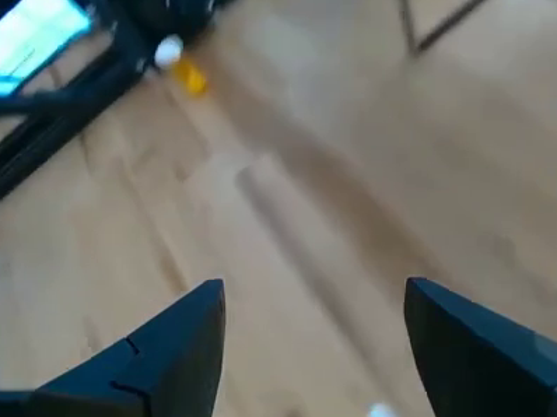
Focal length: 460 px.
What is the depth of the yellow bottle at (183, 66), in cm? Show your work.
Real size: about 6.7 cm
Endpoints: (160, 43), (207, 90)
Size in the image = sqrt((207 - 160)^2 + (90 - 43)^2) = 66 px
Depth = focal length * real size / size in the image = 460 * 6.7 / 66 = 46.7 cm
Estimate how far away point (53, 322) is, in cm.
44.7
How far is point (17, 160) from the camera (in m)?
0.563
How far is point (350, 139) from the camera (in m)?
0.398
